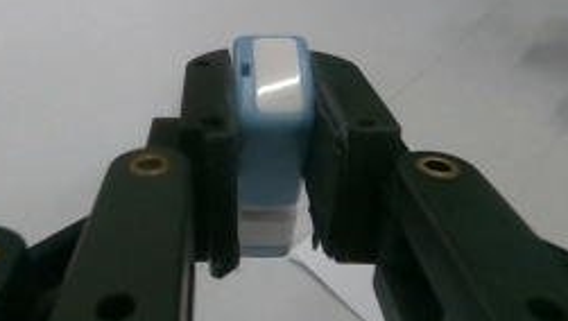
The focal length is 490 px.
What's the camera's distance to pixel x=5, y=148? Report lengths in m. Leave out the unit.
0.236
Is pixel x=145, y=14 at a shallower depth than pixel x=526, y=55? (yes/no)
yes
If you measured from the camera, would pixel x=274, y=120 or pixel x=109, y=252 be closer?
pixel x=109, y=252
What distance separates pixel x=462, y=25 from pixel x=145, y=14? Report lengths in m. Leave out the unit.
0.250
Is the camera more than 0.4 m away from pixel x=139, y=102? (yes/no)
no
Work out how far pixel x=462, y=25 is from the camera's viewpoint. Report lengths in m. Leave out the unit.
0.405
